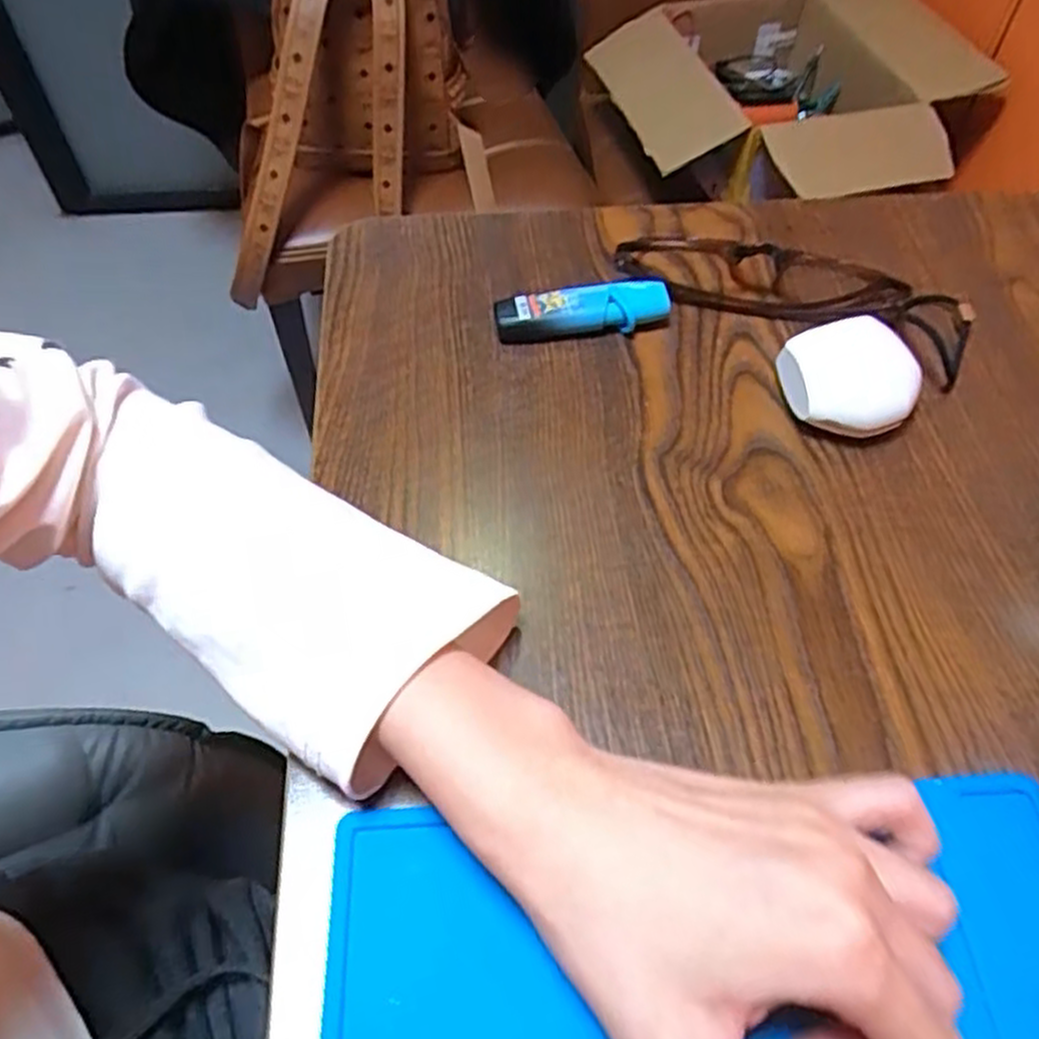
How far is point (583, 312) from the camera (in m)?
0.379
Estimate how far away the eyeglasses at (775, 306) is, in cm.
39.6
